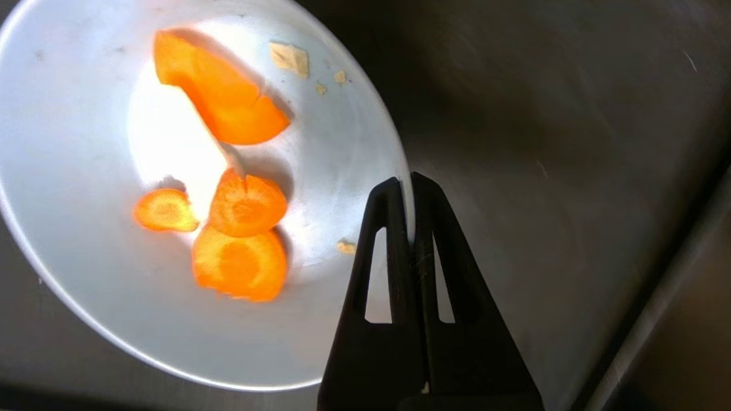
What distance is the scraps near (238, 263) from the camera at? Use a full sentence.
Measured from the camera, the scraps near (238, 263) is 160 mm away.
distance the dish near (81, 165) and the spot at pixel (201, 306)
Use a full sentence.
The distance of the dish near (81, 165) from the spot at pixel (201, 306) is about 65 mm.
Give me the range from the camera to the dish near (81, 165). Use a full sentence.
From the lens, the dish near (81, 165) is about 146 mm away.
